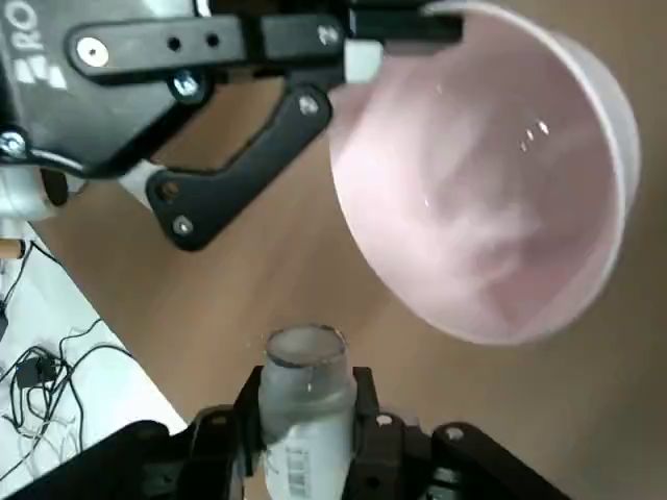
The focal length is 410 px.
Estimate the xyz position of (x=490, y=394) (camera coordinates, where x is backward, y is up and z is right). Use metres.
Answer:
(-0.386, -0.133, 0.148)

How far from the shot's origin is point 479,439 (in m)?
0.100

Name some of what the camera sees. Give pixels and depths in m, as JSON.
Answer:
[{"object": "bowl", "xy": [490, 198], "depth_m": 0.193}, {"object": "bottle", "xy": [302, 401], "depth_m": 0.122}]

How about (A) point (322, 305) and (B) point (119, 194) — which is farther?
(B) point (119, 194)

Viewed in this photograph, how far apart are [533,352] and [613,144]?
30.5 cm

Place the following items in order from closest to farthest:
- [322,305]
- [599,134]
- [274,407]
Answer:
[274,407], [599,134], [322,305]

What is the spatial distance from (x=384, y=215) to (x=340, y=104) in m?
0.056

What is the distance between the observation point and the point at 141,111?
0.353 feet

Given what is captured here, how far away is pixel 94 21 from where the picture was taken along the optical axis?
0.099m

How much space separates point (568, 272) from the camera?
0.160 meters

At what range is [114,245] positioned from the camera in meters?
0.696

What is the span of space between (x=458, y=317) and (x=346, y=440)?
7.4 cm

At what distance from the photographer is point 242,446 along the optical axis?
4.40 inches

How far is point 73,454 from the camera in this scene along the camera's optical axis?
748 millimetres

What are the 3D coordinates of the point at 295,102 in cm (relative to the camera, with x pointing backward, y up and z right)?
(-11.4, 4.3, -1.1)

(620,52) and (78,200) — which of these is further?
(78,200)

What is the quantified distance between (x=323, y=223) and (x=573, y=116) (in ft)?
1.123

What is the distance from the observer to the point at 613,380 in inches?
13.28
